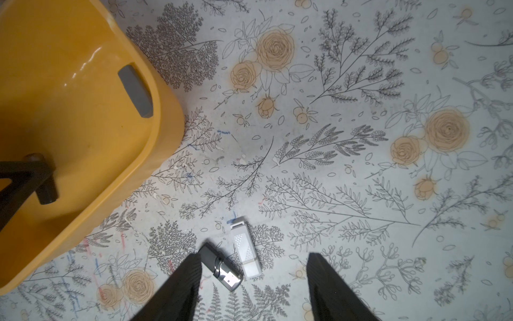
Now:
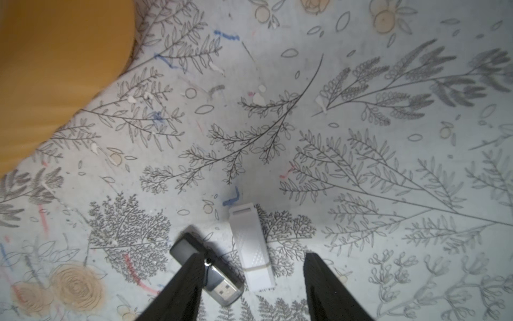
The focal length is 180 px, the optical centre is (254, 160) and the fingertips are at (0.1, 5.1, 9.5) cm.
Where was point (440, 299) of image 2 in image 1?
[374, 279]
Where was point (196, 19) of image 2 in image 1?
[208, 126]
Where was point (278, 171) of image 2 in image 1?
[257, 200]
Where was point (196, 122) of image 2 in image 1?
[210, 177]
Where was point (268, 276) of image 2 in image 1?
[256, 267]
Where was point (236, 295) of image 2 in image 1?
[238, 283]
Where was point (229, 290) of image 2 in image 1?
[233, 279]
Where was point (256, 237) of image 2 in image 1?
[247, 241]
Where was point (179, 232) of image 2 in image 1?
[201, 243]
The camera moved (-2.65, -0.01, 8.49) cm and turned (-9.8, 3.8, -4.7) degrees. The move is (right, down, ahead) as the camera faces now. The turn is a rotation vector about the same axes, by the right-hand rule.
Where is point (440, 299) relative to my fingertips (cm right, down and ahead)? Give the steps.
Same point in image 1: (374, 279)
Lens distortion: small
With the camera's turn undone = (374, 279) rotated by (9.8, -3.8, 4.7) degrees = (340, 243)
Disparity in x = 340 - 440 = -100 px
Pixels from centre = 340 - 254 = 86 px
Depth = (focal length · move right - pixels from centre · move ahead) / disparity = (180 · (-2.65) - 86 · 8.49) / (-100) = (-477 - 730.14) / (-100) = -1207.14 / (-100) = 12.1 cm
Right of the camera ≈ 12.6 cm
Down from the camera ≈ 8.8 cm
From the fingertips = (right, down, depth) - fingertips = (12.6, 8.8, 12.1) - (0.1, 5.1, 9.5) = (12.5, 3.7, 2.6) cm
Between the fingers? no
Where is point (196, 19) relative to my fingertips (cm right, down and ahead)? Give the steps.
Same point in image 1: (208, 126)
Lens distortion: small
With the camera's turn undone = (208, 126) rotated by (9.8, -3.8, 4.7) degrees = (197, 87)
Disparity in y = 87 - 19 = 68 px
Pixels from centre = 87 - 160 = -73 px
Depth = (focal length · move down - pixels from centre · move ahead) / disparity = (180 · (-0.01) - (-73) · 8.49) / 68 = (-1.8 - (-619.77)) / 68 = 617.97 / 68 = 9.1 cm
Right of the camera ≈ -2.9 cm
Down from the camera ≈ -6.6 cm
From the fingertips = (right, down, depth) - fingertips = (-2.9, -6.6, 9.1) - (0.1, 5.1, 9.5) = (-3.0, -11.7, -0.4) cm
Between the fingers? no
